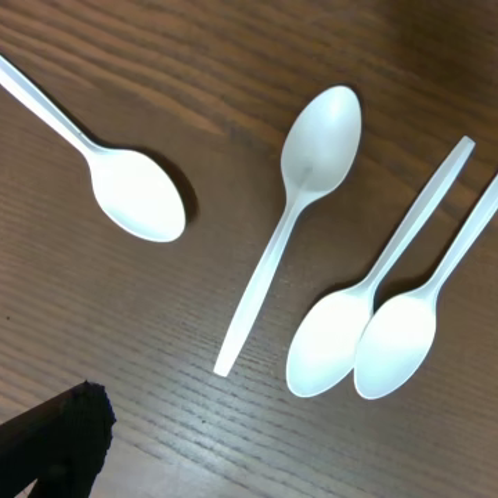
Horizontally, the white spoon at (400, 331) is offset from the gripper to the right.
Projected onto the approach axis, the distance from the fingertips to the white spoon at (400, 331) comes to 13 cm.
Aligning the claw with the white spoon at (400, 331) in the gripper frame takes 5 cm right and 7 cm down.
